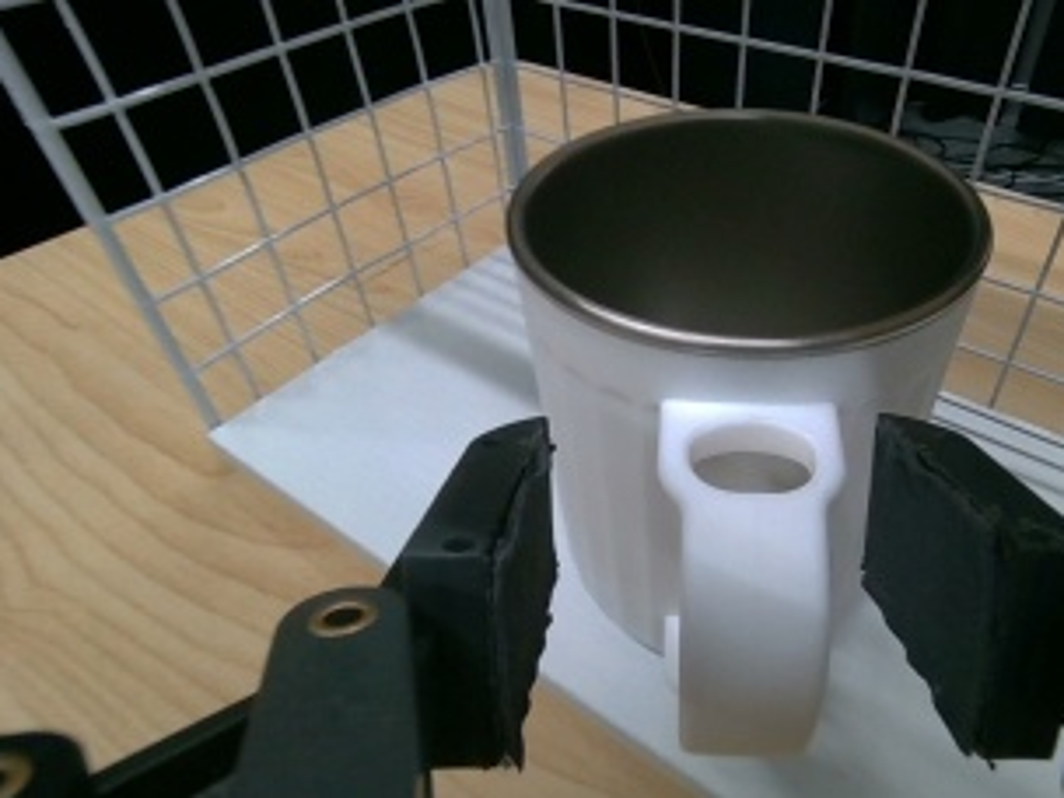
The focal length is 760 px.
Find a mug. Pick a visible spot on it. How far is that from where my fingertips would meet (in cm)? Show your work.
Where the fingertips would meet: at (709, 478), depth ≈ 11.2 cm
Mug: at (750, 250), depth ≈ 17.9 cm
Ahead = object depth − fingertip depth = 17.9 − 11.2 = 6.7 cm
Right of the fingertips ≈ 1.5 cm
Down from the fingertips ≈ -4.9 cm
Total distance = √(ahead² + right² + down²) = √(6.7² + 1.5² + (-4.9)²) = 8.4 cm
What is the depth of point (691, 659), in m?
0.10
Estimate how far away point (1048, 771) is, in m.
0.17
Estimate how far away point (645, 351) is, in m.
0.12
